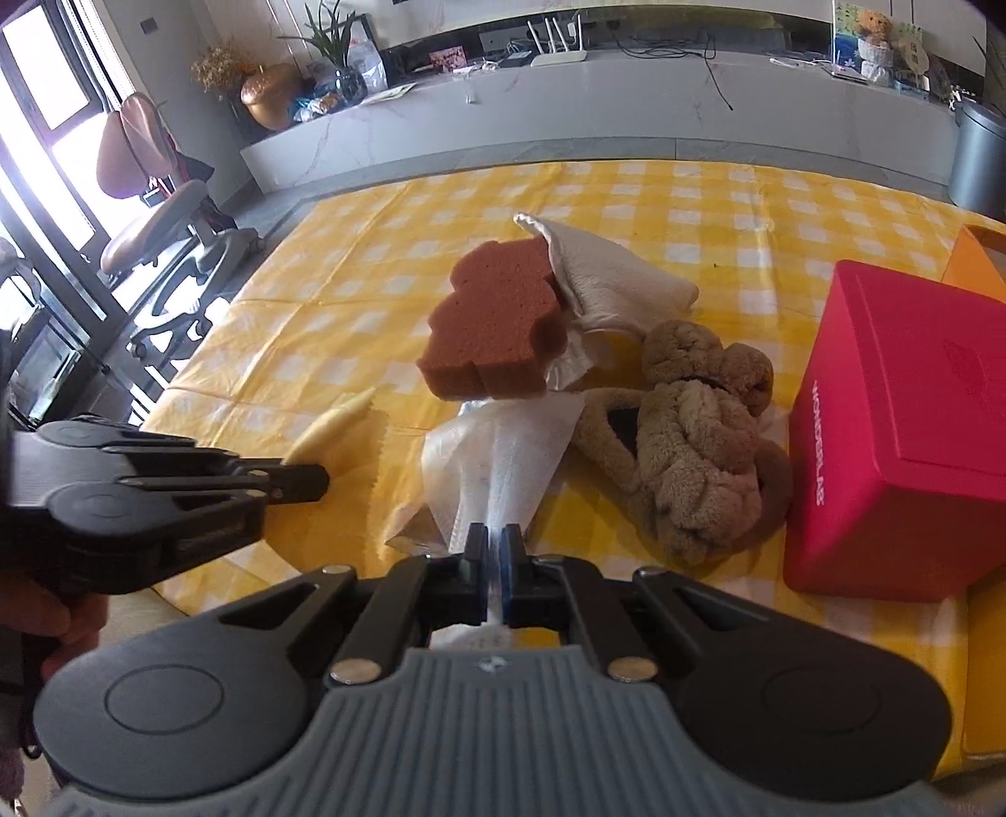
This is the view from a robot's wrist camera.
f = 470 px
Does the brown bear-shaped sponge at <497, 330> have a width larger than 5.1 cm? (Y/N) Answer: Y
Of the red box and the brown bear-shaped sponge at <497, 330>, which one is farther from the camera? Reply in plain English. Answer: I think the brown bear-shaped sponge.
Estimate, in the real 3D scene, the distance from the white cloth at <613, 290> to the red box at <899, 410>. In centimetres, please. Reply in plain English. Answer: 17.2 cm
